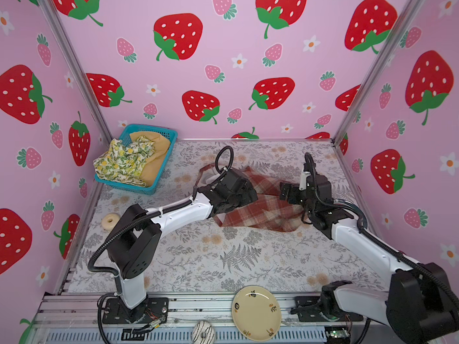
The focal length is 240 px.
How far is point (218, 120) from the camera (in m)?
1.188
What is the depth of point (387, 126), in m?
0.915
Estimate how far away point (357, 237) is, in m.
0.541
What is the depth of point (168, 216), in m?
0.521
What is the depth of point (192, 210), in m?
0.573
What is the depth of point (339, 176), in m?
1.105
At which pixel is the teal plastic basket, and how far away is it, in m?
(150, 189), 0.941 m
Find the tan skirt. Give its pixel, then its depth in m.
(151, 171), 1.095 m
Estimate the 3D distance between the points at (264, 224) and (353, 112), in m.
0.690
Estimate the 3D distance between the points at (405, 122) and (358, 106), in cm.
27.2
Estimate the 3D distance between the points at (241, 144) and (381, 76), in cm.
64.9
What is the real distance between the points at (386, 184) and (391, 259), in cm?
57.9
